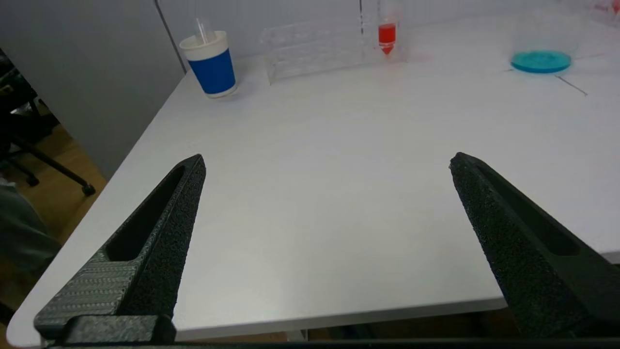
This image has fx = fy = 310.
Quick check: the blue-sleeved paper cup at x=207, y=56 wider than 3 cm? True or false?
true
